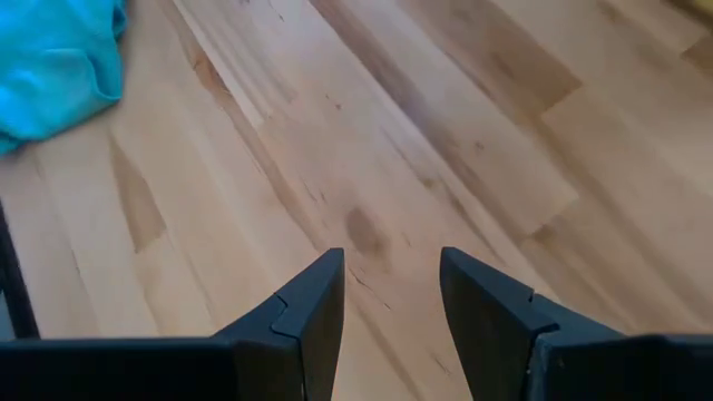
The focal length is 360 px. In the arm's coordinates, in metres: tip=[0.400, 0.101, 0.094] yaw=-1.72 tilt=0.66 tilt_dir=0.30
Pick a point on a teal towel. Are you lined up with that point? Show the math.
Teal towel: pixel (60, 59)
Spot straight below the gripper: (440, 273)
Offset right in the picture ≈ -0.304 m
Offset up in the picture ≈ 0.177 m
Picture right, in the arm's axes = (cos(yaw), sin(yaw)) = (cos(-1.72), sin(-1.72)) = (-0.149, -0.989)
Picture up, in the arm's axes = (-sin(yaw), cos(yaw)) = (0.989, -0.149)
Move = offset right × picture right + offset up × picture up = -0.304 × (-0.149, -0.989) + 0.177 × (0.989, -0.149) = (0.220, 0.274) m
Goal = tip + move = (0.400, 0.101) + (0.220, 0.274) = (0.620, 0.375) m
Length of the move = √(0.220² + 0.274²) = 0.351 m
Lined up (within 0.02 m)? 0.351 ≥ 0.02, so no
